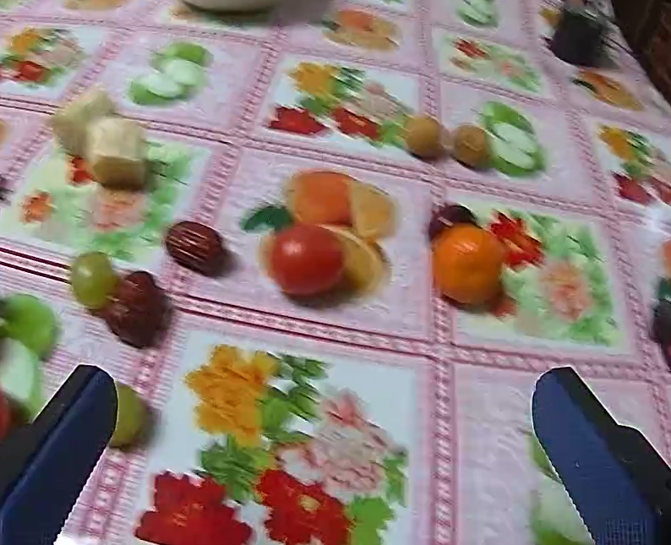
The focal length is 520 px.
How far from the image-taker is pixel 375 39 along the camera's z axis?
414 millimetres

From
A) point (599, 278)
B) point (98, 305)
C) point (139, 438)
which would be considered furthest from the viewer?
point (599, 278)

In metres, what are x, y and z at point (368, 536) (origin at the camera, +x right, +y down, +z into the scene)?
(0.012, 0.097, 0.172)

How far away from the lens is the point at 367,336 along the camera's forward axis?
9.13 inches

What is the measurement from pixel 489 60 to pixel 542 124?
0.10 meters

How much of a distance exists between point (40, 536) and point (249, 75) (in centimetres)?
33.5

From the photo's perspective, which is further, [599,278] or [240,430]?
[599,278]

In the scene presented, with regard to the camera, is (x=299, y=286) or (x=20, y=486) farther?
(x=299, y=286)

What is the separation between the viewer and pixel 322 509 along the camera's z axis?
177mm

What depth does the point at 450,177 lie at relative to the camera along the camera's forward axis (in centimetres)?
31.3

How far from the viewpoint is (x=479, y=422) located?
0.691 ft

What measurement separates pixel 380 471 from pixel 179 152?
0.21m

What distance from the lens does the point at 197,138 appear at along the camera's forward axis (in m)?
0.30

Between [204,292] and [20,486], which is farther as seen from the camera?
[204,292]

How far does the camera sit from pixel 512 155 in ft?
1.11

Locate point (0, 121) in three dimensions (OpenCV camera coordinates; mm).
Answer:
(-221, -95, 280)

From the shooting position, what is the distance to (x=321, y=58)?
377 mm

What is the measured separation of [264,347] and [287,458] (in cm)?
5.1

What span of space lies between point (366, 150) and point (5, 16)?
0.36 metres

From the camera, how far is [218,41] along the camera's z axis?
1.220ft

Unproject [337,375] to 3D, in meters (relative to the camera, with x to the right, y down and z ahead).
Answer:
(0.001, 0.043, 0.217)

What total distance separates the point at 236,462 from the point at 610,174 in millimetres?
319

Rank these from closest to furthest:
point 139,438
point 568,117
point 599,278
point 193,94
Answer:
point 139,438 < point 599,278 < point 193,94 < point 568,117
